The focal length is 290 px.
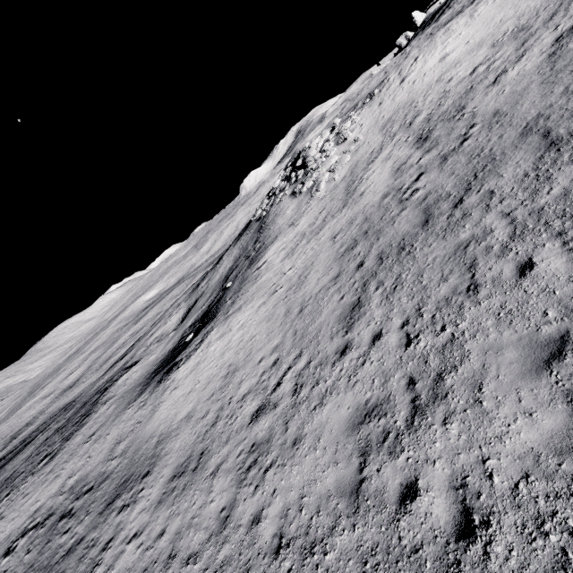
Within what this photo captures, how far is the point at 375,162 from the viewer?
18016 millimetres

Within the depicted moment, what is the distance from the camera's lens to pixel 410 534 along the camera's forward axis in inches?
200

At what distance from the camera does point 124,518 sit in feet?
35.5

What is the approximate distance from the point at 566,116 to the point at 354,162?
41.3ft

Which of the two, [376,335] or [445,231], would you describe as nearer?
[376,335]

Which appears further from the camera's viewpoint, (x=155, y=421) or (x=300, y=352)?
(x=155, y=421)

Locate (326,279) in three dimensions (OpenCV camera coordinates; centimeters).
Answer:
(186, -31, 1339)

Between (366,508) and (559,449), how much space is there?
3.55 metres

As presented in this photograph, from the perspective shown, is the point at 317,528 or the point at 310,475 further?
the point at 310,475

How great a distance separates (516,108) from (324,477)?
49.6ft

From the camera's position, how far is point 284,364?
11227 millimetres

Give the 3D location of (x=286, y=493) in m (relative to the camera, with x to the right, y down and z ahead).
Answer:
(0.01, 5.23, 7.23)

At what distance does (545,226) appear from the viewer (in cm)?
738

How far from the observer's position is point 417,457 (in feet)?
19.2

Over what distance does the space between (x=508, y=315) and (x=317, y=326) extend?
6.24 meters

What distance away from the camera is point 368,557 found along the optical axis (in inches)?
207

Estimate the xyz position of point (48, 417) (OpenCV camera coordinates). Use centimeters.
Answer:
(-5740, 3167, 6919)

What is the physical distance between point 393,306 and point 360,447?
433 cm

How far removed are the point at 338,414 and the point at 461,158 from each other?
1148cm

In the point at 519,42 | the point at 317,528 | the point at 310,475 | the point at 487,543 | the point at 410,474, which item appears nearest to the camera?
the point at 487,543

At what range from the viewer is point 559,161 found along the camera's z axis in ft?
27.6

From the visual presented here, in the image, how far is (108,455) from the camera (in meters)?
15.7

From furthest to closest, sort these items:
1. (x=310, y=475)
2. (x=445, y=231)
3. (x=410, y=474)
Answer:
(x=445, y=231), (x=310, y=475), (x=410, y=474)
